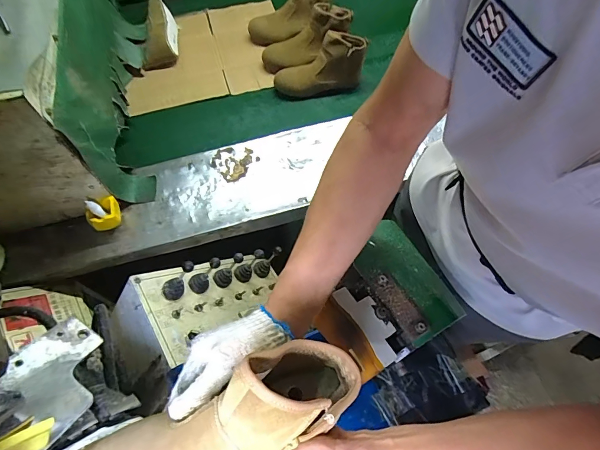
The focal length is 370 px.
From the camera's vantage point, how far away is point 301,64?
1098 millimetres

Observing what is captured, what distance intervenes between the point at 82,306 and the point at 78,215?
21.1cm

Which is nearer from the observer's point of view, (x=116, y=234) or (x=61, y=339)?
(x=61, y=339)

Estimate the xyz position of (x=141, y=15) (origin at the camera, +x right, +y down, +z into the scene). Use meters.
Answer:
(-0.557, -0.735, 1.288)

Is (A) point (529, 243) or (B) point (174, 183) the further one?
(B) point (174, 183)

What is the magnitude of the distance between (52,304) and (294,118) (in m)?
0.791

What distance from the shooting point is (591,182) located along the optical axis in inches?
8.77

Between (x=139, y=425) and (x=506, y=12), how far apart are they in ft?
1.418

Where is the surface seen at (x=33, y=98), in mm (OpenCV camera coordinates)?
(-449, -213, 618)

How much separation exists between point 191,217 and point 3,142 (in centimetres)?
36.3

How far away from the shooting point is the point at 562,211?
0.844 feet

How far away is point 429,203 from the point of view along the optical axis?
0.575 metres

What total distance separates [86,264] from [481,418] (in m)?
0.803

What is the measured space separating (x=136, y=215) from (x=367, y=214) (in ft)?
2.119

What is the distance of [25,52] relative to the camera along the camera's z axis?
635 millimetres

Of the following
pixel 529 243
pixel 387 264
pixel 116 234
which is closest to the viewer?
pixel 529 243

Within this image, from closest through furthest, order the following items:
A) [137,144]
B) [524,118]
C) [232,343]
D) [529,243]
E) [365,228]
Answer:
[524,118] < [529,243] < [232,343] < [365,228] < [137,144]

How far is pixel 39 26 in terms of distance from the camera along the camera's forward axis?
70.6 cm

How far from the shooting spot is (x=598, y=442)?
0.987 ft

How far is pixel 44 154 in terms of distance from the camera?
0.678m

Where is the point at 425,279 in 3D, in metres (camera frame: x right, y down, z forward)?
(0.167, 0.073, 0.489)

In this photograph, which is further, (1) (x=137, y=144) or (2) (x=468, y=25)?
(1) (x=137, y=144)

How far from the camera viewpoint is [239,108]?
107.9 centimetres
